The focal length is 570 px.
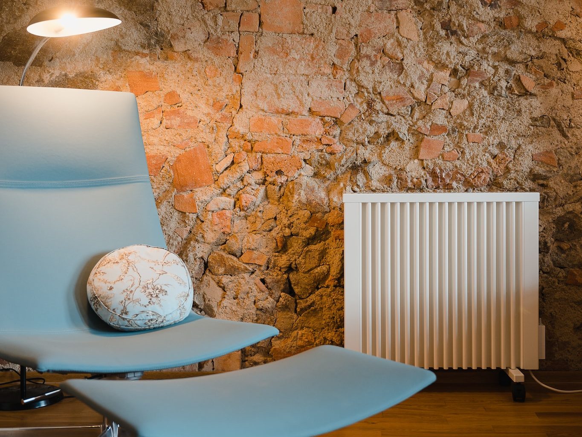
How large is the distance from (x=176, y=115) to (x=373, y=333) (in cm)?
101

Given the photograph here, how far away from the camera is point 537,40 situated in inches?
77.3

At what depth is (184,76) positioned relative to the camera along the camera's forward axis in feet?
6.60

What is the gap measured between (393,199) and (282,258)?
0.45m

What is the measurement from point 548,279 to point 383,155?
71cm

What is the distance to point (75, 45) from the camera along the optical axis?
2014 mm

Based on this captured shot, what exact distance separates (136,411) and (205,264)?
4.45 ft

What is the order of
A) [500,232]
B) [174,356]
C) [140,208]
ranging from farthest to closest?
[500,232]
[140,208]
[174,356]

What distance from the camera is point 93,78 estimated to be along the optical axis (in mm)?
2018

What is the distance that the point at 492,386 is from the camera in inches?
77.6

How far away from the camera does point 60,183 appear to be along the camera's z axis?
1.51 meters

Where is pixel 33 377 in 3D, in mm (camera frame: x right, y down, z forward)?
(-934, 575, 2069)

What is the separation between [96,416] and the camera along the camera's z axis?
1715mm

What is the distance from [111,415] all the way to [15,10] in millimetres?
1801

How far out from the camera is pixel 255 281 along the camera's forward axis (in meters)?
2.03

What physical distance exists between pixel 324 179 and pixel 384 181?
0.69ft

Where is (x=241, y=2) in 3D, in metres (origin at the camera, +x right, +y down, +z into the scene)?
(-0.17, -0.76, 2.00)

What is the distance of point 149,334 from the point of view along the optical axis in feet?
4.24

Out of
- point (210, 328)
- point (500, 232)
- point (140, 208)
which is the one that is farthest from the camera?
point (500, 232)

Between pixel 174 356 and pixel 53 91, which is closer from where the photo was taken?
pixel 174 356

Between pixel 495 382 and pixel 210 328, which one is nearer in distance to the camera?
pixel 210 328

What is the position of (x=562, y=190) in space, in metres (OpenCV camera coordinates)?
(0.94, -0.10, 1.98)
